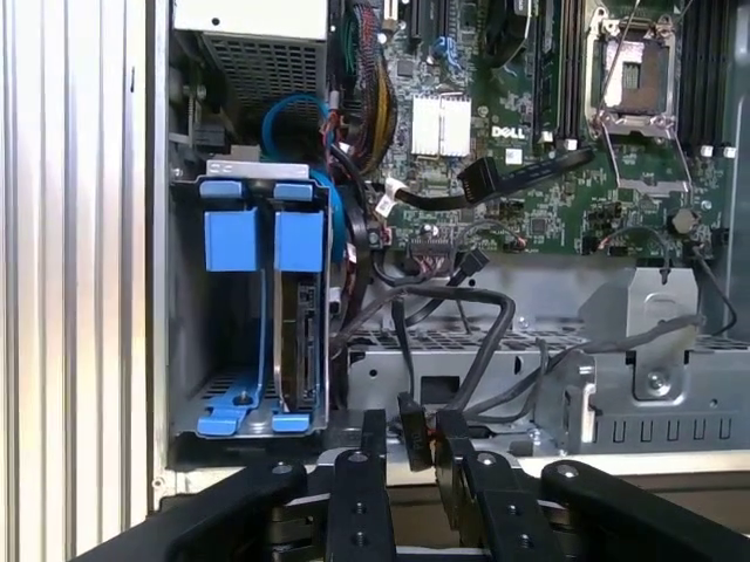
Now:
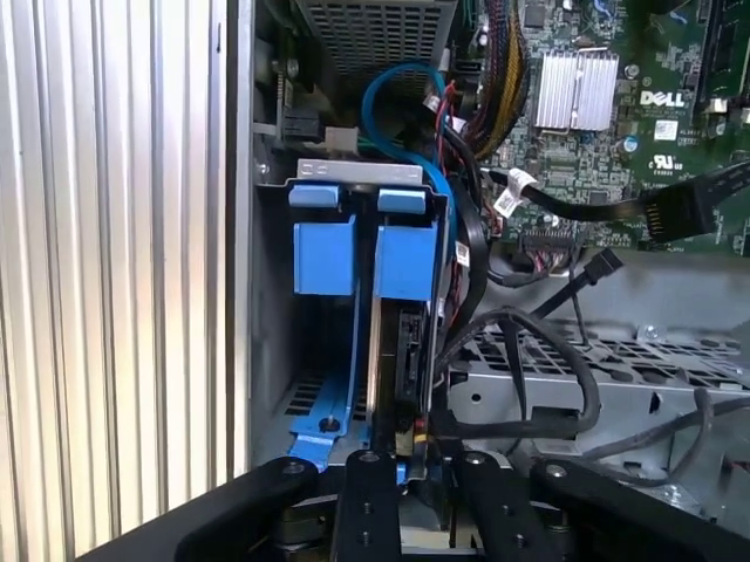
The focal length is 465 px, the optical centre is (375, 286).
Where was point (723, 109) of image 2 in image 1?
[550, 139]
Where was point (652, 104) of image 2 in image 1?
[501, 136]
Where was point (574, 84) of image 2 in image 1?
[439, 120]
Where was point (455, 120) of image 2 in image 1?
[342, 144]
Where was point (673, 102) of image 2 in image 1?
[516, 135]
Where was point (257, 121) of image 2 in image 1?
[171, 131]
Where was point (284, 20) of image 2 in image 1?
[193, 54]
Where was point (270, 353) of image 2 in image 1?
[186, 337]
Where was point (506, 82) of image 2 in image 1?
[379, 111]
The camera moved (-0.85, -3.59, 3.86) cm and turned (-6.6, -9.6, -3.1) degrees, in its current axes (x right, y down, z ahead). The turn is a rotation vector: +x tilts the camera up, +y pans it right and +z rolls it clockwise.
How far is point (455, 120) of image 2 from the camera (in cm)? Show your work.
In image 1: (342, 144)
Lens distortion: small
Without the rotation = (342, 144) rotated by (6.6, 9.6, 3.1) degrees = (430, 83)
Parallax in y = 83 − 120 = -37 px
Pixels from centre = 83 − 286 = -203 px
Depth = (focal length × move down − pixels from centre × move ahead) ÷ parallax = (465 × (-3.59) − (-203) × 3.86) ÷ (-37) = (-1669.35 − (-783.58)) ÷ (-37) = -885.77 ÷ (-37) = 23.9 cm
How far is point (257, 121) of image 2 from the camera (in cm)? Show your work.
In image 1: (171, 131)
Lens distortion: small
Without the rotation = (171, 131) rotated by (6.6, 9.6, 3.1) degrees = (261, 71)
Parallax in y = 71 − 121 = -50 px
Pixels from centre = 71 − 286 = -215 px
Depth = (focal length × move down − pixels from centre × move ahead) ÷ parallax = (465 × (-3.59) − (-215) × 3.86) ÷ (-50) = (-1669.35 − (-829.9)) ÷ (-50) = -839.45 ÷ (-50) = 16.8 cm
